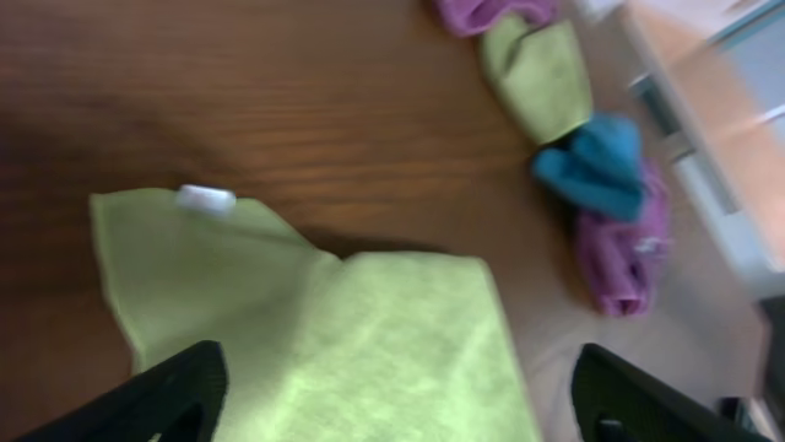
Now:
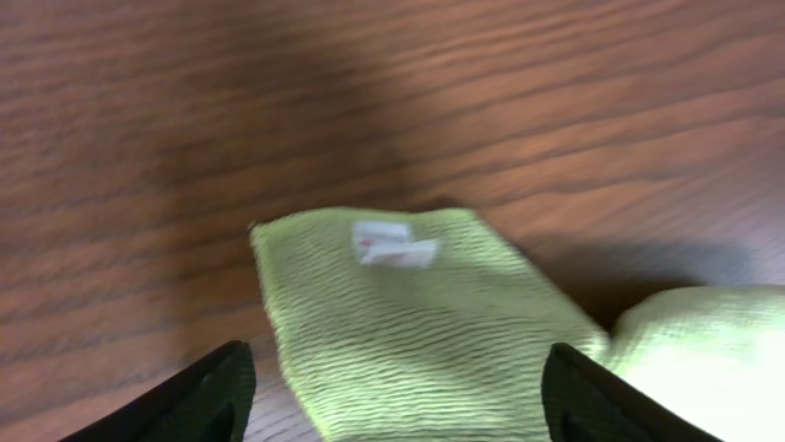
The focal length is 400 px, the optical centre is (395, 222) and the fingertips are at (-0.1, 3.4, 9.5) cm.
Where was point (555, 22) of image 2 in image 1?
[319, 108]
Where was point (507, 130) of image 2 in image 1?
[289, 162]
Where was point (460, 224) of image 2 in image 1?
[251, 206]
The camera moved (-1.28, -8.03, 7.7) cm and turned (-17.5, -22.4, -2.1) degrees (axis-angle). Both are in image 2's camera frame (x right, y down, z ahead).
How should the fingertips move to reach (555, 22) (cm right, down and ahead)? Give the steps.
In image 1: (319, 108)
Lens distortion: small
With the camera's turn undone = (319, 108) rotated by (17.5, 22.4, 2.1) degrees = (487, -44)
Shift in x = 487 - 555 = -68 px
Pixels from centre = 487 - 395 = 92 px
Depth = (focal length * move right - pixels from centre * move ahead) / shift = (400 * (-1.28) - 92 * 7.7) / (-68) = (-512 - 708.4) / (-68) = -1220.4 / (-68) = 17.9 cm
Right of the camera = (x - centre x) * depth / focal length = (555 - 395) * 17.9 / 400 = 7.2 cm
Down from the camera = (y - centre y) * depth / focal length = (22 - 222) * 17.9 / 400 = -8.9 cm
Offset = (right, down, depth) - fingertips = (7.2, -8.9, 17.9) - (-0.1, 3.4, 9.5) = (7.3, -12.3, 8.4) cm
Would the fingertips close on that exact spot? no
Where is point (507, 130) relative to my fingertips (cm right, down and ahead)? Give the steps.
In image 1: (289, 162)
Lens distortion: small
With the camera's turn undone = (289, 162) rotated by (17.5, 22.4, 2.1) degrees = (452, 27)
Shift in y = 27 - 130 = -103 px
Pixels from centre = 27 - 222 = -195 px
Depth = (focal length * move down - pixels from centre * move ahead) / shift = (400 * (-8.03) - (-195) * 7.7) / (-103) = (-3212 - (-1501.5)) / (-103) = -1710.5 / (-103) = 16.6 cm
Right of the camera = (x - centre x) * depth / focal length = (507 - 395) * 16.6 / 400 = 4.6 cm
Down from the camera = (y - centre y) * depth / focal length = (130 - 222) * 16.6 / 400 = -3.8 cm
Offset = (right, down, depth) - fingertips = (4.6, -3.8, 16.6) - (-0.1, 3.4, 9.5) = (4.7, -7.2, 7.1) cm
Would the fingertips close on that exact spot? no
